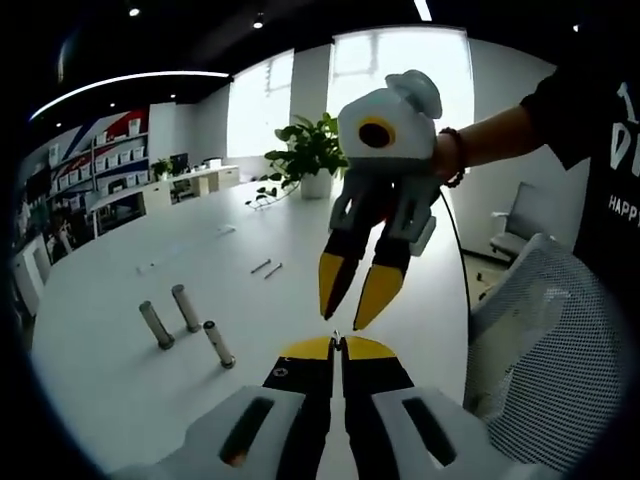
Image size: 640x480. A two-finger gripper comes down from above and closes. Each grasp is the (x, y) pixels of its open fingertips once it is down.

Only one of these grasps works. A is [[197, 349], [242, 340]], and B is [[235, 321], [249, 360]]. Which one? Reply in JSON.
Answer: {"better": "A", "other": "misses"}

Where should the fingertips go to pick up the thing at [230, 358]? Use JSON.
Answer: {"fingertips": [[204, 351], [233, 338]]}

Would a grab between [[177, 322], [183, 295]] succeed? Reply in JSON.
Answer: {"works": true}

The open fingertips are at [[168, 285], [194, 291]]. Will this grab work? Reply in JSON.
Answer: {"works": false, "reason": "misses"}

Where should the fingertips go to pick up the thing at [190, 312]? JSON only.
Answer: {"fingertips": [[172, 314], [199, 301]]}

